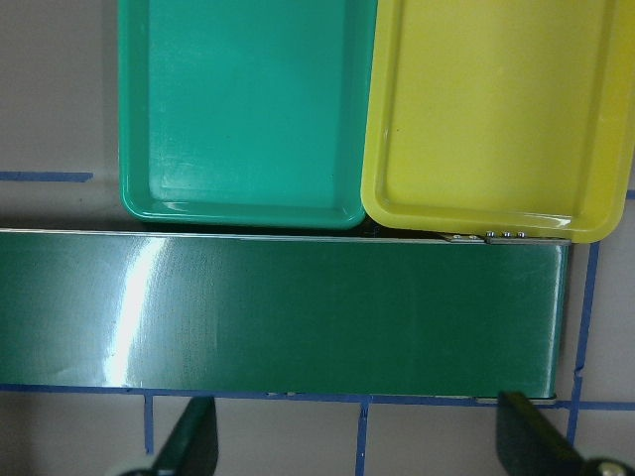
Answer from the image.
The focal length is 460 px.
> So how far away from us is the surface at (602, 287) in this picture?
approx. 50.0 cm
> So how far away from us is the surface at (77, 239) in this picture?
approx. 42.9 cm
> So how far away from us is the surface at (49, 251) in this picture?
approx. 43.1 cm
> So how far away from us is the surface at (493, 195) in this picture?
approx. 48.6 cm
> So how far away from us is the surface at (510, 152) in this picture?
approx. 47.9 cm
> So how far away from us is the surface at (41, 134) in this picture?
approx. 48.3 cm
